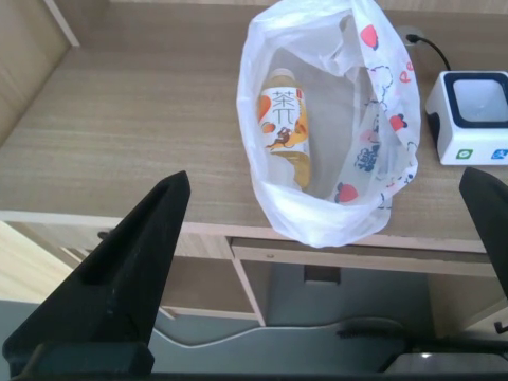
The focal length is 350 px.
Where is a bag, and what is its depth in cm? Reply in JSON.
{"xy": [329, 38], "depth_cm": 50.0}
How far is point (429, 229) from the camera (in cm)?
41.3
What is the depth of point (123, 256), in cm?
9.2
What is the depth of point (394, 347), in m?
1.01
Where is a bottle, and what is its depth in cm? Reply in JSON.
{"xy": [283, 114], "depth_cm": 42.5}
